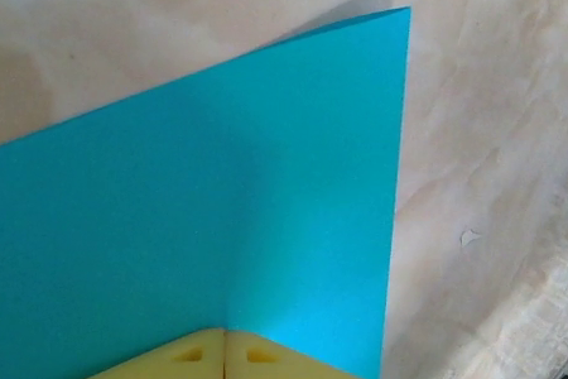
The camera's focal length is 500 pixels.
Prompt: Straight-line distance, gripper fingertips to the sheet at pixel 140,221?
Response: 3.7 centimetres away.

